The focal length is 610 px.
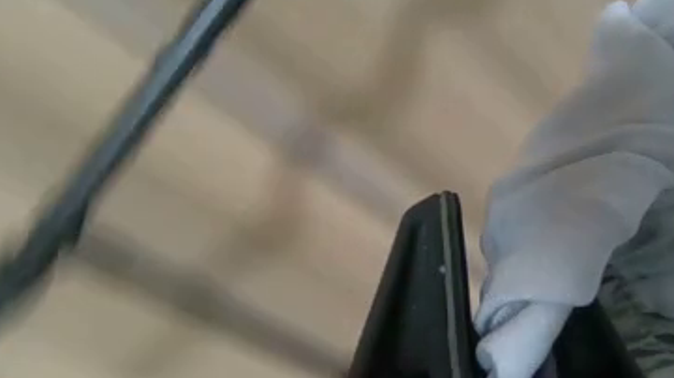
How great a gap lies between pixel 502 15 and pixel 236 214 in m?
0.41

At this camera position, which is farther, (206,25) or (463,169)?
(463,169)

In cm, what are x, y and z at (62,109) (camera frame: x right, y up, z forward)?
(-28.3, 8.2, 70.6)

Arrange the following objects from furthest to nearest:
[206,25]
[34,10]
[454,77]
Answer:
[454,77]
[34,10]
[206,25]

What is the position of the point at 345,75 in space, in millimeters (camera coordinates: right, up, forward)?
(13, 131, 738)

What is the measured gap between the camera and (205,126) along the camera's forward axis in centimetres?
72.4

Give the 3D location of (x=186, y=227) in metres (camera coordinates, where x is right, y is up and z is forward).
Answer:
(-0.176, -0.047, 0.773)

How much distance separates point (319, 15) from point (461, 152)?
264mm

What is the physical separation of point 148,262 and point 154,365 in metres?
0.17

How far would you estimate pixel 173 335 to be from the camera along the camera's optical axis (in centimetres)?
84.2

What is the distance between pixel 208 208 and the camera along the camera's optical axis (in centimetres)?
78.7

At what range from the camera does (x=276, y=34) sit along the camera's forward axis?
0.69 m

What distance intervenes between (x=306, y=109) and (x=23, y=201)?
0.32 meters

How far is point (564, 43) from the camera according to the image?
0.80 m

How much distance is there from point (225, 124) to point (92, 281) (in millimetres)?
263

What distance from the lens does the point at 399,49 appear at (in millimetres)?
733

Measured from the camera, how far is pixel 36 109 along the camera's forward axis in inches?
27.38

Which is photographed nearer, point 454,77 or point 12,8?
point 12,8

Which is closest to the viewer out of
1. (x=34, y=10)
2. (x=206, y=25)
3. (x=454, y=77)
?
(x=206, y=25)

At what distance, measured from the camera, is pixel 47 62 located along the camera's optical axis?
27.05 inches

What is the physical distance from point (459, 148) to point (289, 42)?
0.27 metres

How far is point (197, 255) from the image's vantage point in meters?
0.78

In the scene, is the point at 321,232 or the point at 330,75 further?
the point at 321,232
